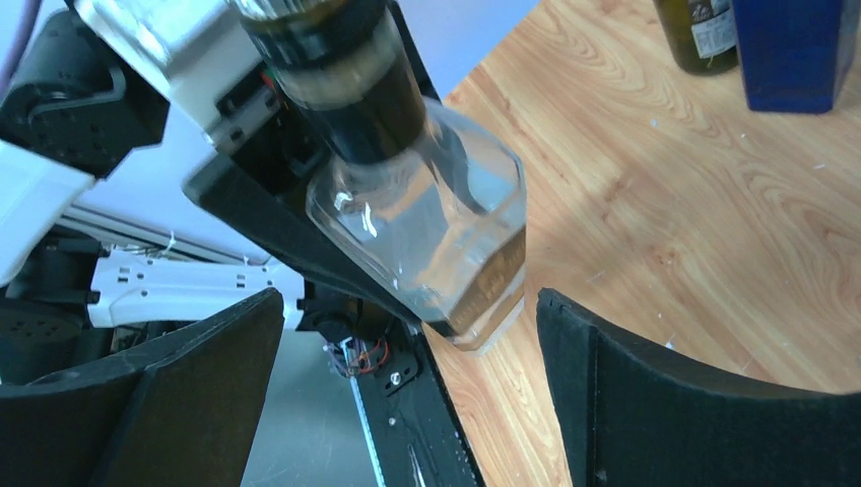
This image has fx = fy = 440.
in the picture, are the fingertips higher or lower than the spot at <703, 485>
higher

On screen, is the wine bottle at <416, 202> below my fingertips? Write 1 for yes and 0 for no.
0

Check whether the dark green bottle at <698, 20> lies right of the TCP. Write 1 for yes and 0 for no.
1

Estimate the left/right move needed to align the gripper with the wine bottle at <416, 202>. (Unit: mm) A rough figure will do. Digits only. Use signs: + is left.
-3

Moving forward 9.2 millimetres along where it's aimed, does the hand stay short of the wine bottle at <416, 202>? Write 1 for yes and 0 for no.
1

